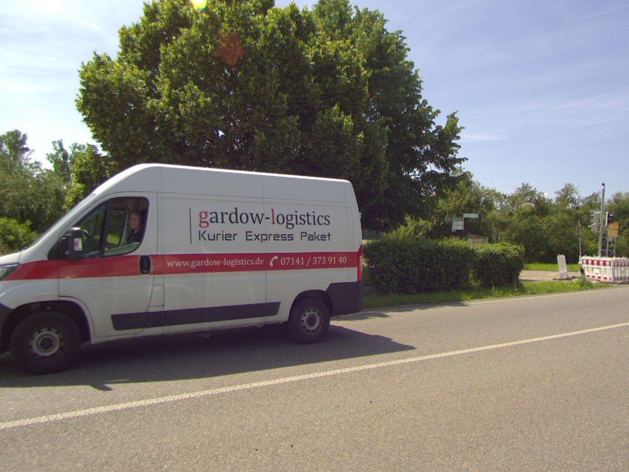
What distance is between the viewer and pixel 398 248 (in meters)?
12.8

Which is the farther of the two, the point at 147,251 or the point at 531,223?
the point at 531,223

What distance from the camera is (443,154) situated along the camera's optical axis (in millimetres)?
23455

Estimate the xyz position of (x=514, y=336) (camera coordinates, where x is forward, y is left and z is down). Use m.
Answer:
(6.99, -3.19, 1.54)

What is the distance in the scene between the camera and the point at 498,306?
420 inches

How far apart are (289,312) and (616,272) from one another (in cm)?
2024

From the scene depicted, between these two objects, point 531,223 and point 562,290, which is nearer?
point 562,290

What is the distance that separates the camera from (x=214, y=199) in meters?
5.76

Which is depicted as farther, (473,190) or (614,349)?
(473,190)

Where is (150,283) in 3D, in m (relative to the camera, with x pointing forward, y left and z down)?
(5.21, 2.02, 0.56)

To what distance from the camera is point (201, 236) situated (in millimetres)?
5627

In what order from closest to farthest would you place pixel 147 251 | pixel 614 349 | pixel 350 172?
1. pixel 147 251
2. pixel 614 349
3. pixel 350 172

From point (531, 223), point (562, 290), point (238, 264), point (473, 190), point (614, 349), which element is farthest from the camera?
point (531, 223)

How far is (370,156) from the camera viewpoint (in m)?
14.6

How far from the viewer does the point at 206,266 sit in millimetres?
5629

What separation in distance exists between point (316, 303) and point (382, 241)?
1587 mm

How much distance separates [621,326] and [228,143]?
10.1m

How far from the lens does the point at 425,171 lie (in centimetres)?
2421

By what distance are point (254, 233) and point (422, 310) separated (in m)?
5.06

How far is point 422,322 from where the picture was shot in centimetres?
825

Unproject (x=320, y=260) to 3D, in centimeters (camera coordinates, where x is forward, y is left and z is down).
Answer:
(659, -8, 36)

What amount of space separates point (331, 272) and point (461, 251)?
28.9 ft

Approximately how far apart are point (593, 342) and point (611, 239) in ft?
148
